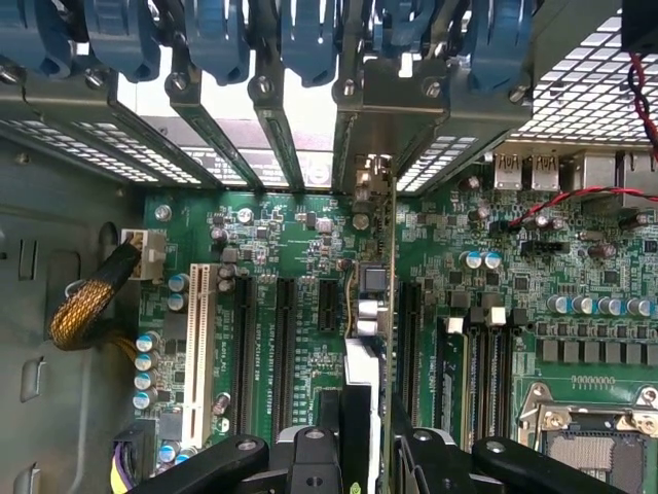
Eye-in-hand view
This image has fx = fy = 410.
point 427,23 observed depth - 89 millimeters
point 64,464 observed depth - 161 millimeters
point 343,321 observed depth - 204 millimeters
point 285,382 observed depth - 202 millimeters
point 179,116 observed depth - 112 millimeters
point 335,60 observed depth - 91 millimeters
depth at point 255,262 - 205 millimeters
